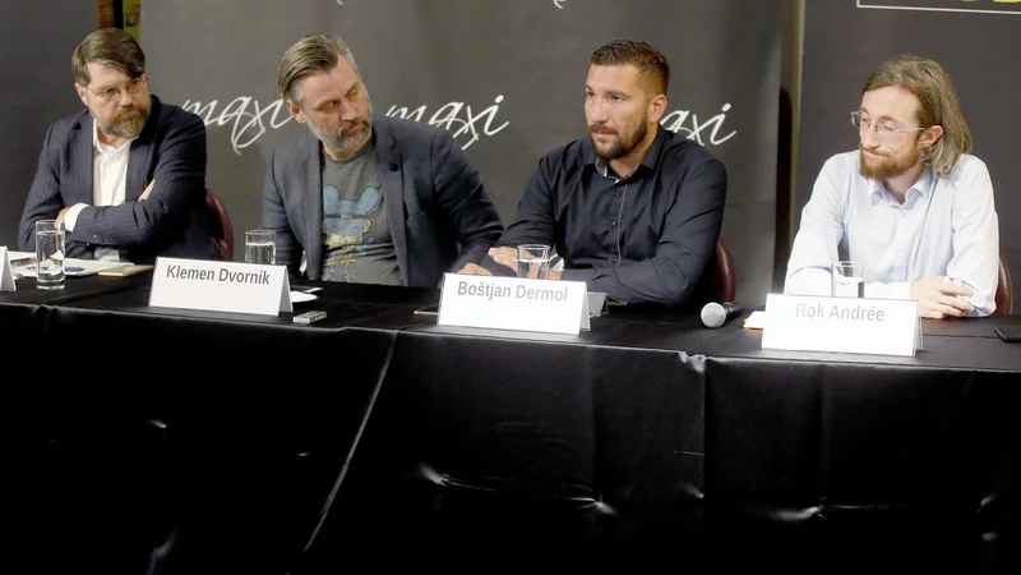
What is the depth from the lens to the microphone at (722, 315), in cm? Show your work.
Edges: (699, 312), (739, 313)
Physical size across the view ≈ 8.2 cm
Size in pixels = √((739 - 699)² + (313 - 312)²) = 40 px
Focal length ≈ 1040 px
Distance = focal length · physical size / size in pixels = 1040 · 8.2 / 40 = 213.2 cm
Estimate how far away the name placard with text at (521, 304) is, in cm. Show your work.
Edges: (440, 299), (587, 309)
Physical size across the view ≈ 29.2 cm
Size in pixels = √((587 - 440)² + (309 - 299)²) = 147 px
Distance = focal length · physical size / size in pixels = 1040 · 29.2 / 147 = 206.6 cm
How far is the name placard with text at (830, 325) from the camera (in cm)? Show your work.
Edges: (764, 321), (919, 329)
Physical size across the view ≈ 28.2 cm
Size in pixels = √((919 - 764)² + (329 - 321)²) = 155 px
Distance = focal length · physical size / size in pixels = 1040 · 28.2 / 155 = 189.2 cm
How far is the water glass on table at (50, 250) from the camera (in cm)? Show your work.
Edges: (49, 219), (50, 289)
Physical size across the view ≈ 17.0 cm
Size in pixels = √((50 - 49)² + (289 - 219)²) = 70 px
Distance = focal length · physical size / size in pixels = 1040 · 17.0 / 70 = 252.6 cm
